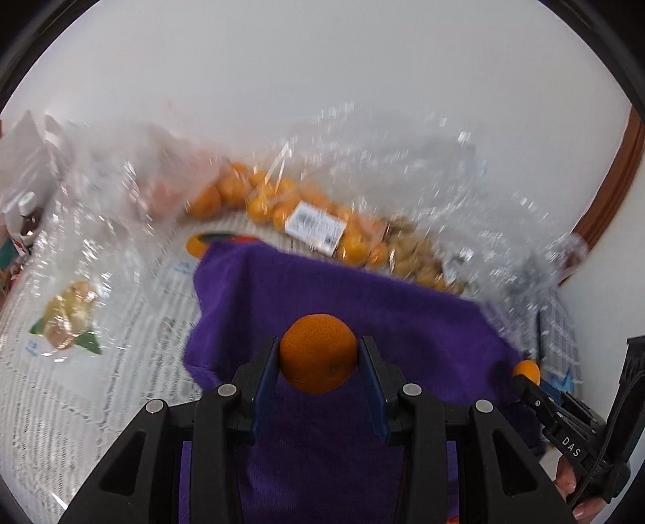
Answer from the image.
From the camera, how far is pixel (499, 336)?
About 24 cm

Checking: how far is the purple fuzzy cloth at (363, 302) from pixel (499, 336)?
About 19 cm

Estimate the distance that separates pixel (526, 291) and pixel (495, 212).
About 12 cm

Tell me the distance from the viewpoint to the purple fuzzy cloth at (363, 302).
About 22 cm

Pixel (416, 367) is it farther from camera than pixel (495, 212)? Reply YES or NO.
NO

Of pixel (526, 291) and pixel (142, 251), which lies nearer to the camera?
Pixel (142, 251)

Tell me the distance from the viewpoint to pixel (295, 236).
About 25 cm

Estimate how far from the lens pixel (366, 304) is.
About 22 cm

